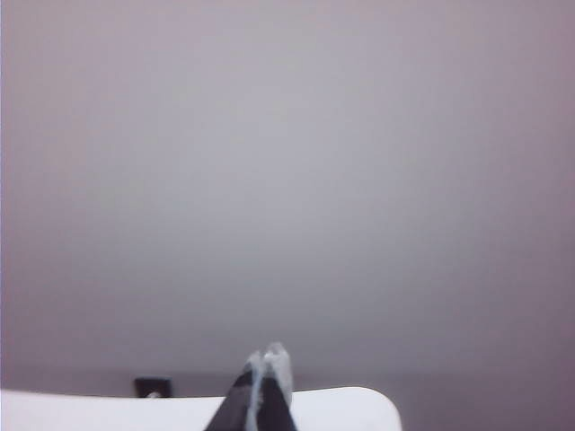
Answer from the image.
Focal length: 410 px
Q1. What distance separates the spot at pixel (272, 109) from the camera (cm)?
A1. 72.8cm

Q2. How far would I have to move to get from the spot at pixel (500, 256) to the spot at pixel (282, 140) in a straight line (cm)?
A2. 45.9cm

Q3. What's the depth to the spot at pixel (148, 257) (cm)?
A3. 87.3cm

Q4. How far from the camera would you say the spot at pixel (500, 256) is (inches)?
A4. 30.1in

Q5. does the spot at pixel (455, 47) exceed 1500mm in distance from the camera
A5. No

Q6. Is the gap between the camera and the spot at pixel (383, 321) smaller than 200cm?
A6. Yes

